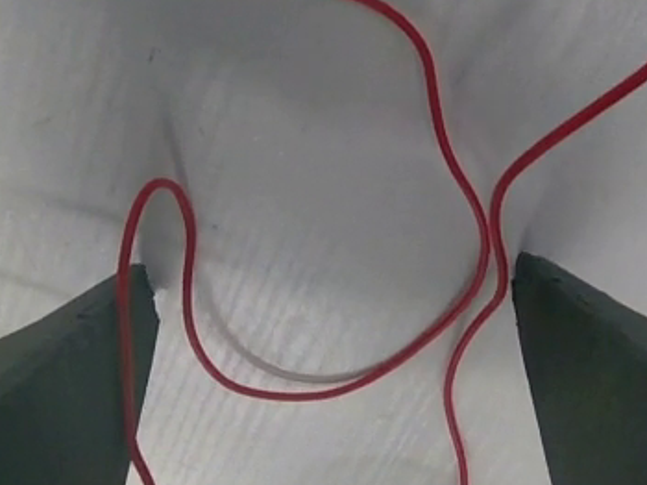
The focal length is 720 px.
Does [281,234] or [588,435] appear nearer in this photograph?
[588,435]

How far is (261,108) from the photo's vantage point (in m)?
0.135

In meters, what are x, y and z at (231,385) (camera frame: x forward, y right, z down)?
(0.171, -0.021, 0.033)

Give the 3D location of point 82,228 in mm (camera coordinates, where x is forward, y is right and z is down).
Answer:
(149, -49, -3)

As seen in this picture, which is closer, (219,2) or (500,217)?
(219,2)

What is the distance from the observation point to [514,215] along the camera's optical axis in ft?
0.482

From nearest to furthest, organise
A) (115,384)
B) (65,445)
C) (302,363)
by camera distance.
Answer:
1. (65,445)
2. (115,384)
3. (302,363)

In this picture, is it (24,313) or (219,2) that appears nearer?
(219,2)

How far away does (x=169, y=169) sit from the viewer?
14.2 centimetres

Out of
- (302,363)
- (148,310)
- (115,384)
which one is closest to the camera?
(115,384)

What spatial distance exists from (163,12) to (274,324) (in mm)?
71

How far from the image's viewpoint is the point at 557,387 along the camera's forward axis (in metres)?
0.122

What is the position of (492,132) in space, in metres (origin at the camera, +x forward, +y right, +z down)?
(0.137, 0.033, -0.021)

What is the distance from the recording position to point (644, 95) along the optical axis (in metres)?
0.133

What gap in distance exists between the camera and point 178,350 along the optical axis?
0.166 meters

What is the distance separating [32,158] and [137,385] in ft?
0.159

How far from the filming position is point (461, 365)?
16.8 centimetres

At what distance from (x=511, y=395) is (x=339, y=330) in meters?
0.045

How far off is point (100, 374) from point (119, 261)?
0.133ft

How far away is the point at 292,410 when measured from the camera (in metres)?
0.175

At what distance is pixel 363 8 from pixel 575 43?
0.129 feet

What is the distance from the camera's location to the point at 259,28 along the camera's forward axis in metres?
0.127

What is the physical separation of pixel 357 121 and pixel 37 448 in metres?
0.078
